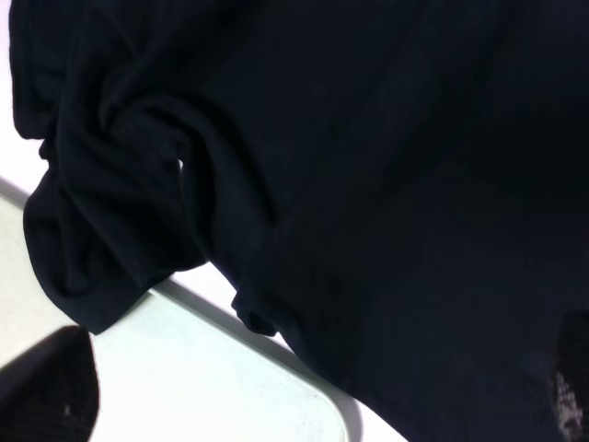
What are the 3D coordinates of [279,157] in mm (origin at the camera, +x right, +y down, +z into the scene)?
(-9, -37, 340)

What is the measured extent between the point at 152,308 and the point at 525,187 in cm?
23.8

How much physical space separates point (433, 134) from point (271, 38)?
11.4 cm

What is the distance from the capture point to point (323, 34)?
0.332m

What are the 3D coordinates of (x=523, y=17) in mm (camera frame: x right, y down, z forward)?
(121, -106, 298)

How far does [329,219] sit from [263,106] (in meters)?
0.082

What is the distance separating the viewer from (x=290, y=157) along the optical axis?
0.338 m

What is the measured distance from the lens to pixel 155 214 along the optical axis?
1.189 ft

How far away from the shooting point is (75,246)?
1.162 feet

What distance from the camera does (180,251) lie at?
0.356 metres

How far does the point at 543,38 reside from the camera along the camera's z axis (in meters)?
0.299

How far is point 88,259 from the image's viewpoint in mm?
353

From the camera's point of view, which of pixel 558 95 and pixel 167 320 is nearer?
pixel 558 95

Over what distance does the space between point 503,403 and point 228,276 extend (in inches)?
6.90

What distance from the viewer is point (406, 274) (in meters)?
0.321

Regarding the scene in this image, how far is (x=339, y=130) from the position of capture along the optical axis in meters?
0.327

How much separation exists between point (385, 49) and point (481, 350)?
177 millimetres

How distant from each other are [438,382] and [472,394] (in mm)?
19

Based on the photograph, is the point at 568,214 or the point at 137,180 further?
the point at 137,180

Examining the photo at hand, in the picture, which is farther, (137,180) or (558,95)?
(137,180)

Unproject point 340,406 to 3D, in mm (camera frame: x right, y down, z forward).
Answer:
(27, 111, 333)
